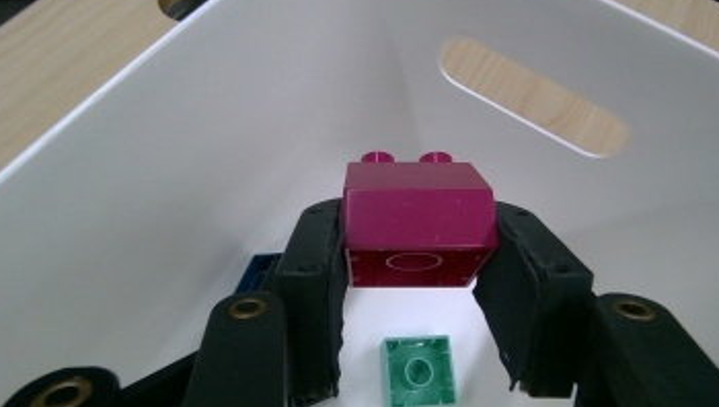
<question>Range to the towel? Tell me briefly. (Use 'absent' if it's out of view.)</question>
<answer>absent</answer>
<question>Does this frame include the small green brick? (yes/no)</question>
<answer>Yes.</answer>
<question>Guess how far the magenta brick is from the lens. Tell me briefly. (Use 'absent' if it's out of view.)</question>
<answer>Looks like 0.093 meters.</answer>
